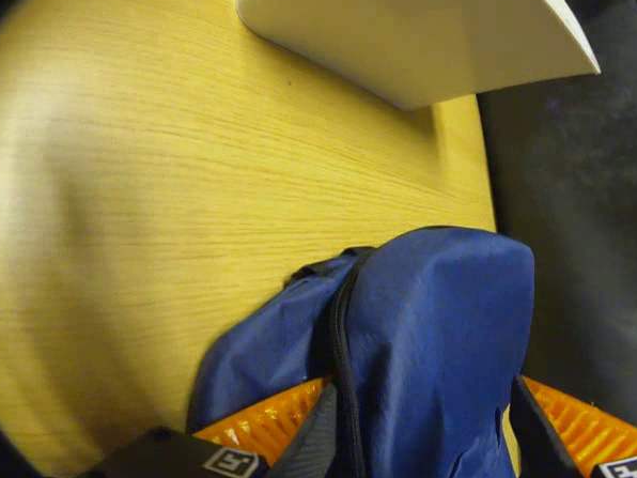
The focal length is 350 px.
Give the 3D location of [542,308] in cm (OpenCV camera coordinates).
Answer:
(33.6, 12.7, 43.1)

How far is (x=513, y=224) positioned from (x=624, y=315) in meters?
0.24

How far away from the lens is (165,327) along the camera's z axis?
0.386 feet

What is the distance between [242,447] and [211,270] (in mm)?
78

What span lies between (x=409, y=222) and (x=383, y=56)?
153mm

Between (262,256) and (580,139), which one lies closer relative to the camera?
(262,256)

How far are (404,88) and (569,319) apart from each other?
17.22 inches

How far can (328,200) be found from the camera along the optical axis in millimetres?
203

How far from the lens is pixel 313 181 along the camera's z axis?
0.20 meters

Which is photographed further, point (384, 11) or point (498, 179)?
point (498, 179)

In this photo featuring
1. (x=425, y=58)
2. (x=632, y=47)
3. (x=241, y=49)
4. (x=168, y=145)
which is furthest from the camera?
(x=632, y=47)

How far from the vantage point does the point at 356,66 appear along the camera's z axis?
22.4 centimetres

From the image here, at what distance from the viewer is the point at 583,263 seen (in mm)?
378

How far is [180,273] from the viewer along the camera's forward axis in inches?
5.02

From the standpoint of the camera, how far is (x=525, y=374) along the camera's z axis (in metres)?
0.45

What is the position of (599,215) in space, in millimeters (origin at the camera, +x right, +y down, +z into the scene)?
(385, -40, 356)

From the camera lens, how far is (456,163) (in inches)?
15.49

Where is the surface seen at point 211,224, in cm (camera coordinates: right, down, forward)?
(-4.7, -0.7, 14.1)

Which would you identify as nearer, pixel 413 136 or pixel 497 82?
pixel 497 82

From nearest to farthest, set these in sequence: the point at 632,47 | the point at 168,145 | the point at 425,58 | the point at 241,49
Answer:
the point at 168,145
the point at 241,49
the point at 425,58
the point at 632,47

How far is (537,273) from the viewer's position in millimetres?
440

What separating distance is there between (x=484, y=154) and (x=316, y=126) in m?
0.41

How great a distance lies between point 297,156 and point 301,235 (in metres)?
0.05
